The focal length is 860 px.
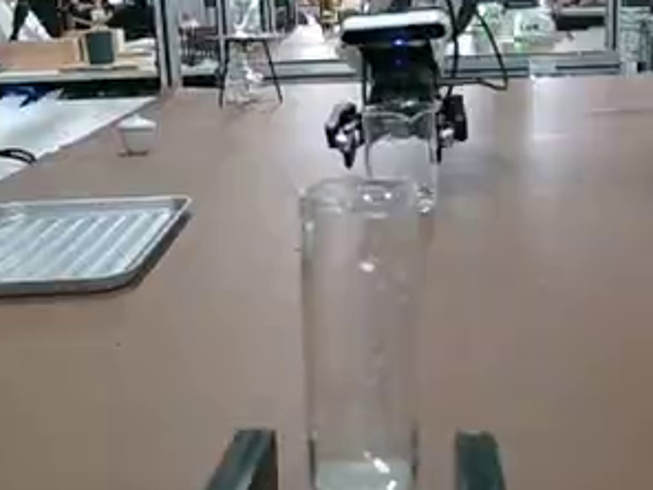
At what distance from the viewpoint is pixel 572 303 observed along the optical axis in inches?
22.04

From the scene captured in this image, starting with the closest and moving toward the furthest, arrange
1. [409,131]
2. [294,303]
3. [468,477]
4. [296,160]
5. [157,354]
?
[468,477] → [157,354] → [294,303] → [409,131] → [296,160]

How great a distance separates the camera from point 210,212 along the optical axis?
2.815ft

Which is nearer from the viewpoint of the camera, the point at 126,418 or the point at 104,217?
the point at 126,418

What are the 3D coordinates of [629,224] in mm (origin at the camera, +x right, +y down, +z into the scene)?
(265, -18, 725)

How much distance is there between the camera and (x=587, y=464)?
1.236ft

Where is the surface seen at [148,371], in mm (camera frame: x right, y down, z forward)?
(-100, 72, 507)

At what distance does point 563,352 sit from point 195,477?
22.0 centimetres

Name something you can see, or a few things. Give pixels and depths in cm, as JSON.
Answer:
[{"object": "upright test tube", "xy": [358, 427], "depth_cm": 13.9}]

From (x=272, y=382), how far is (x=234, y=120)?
1023mm

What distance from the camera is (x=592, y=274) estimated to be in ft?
1.997

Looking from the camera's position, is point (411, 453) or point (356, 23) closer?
point (411, 453)

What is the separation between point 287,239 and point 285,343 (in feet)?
0.728

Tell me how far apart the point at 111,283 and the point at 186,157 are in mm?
514

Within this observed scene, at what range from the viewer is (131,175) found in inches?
41.32

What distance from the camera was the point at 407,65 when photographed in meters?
0.891

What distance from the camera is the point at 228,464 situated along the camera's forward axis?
0.139m

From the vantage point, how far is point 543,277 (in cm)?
61.6
